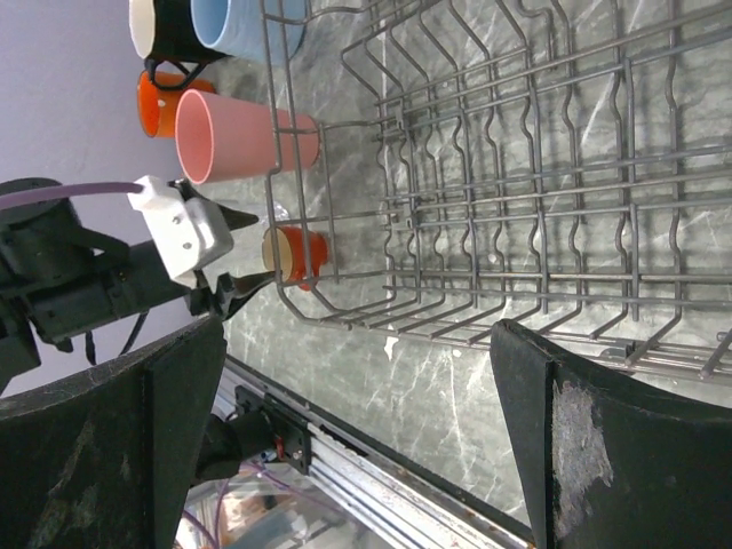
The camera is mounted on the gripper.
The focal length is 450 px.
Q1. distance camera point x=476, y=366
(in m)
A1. About 0.386 metres.

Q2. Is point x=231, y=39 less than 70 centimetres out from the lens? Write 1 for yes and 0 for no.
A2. 1

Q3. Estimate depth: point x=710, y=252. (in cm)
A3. About 25.3 centimetres.

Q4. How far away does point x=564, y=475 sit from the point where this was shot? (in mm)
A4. About 96 millimetres.

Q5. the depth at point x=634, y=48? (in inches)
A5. About 10.4 inches.

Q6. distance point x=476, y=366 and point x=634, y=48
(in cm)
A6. About 25.5 centimetres.

